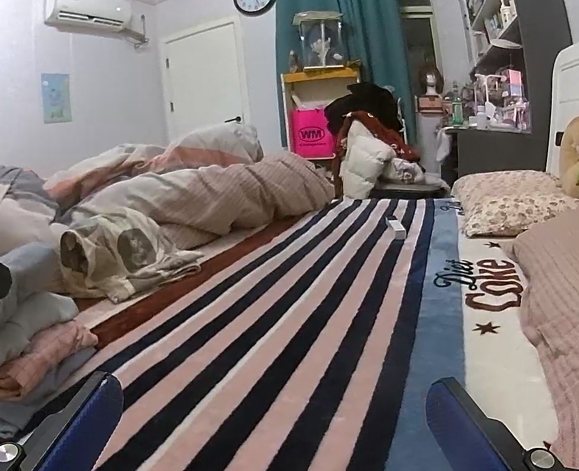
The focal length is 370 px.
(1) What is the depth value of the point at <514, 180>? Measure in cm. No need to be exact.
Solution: The depth is 110cm.
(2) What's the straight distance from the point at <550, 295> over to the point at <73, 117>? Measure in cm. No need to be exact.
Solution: Around 315cm, point to point.
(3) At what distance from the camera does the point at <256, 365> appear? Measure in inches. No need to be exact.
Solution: Around 16in.
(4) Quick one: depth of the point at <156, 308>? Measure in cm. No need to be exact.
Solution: Looks like 59cm.
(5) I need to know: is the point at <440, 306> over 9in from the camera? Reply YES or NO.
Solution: YES
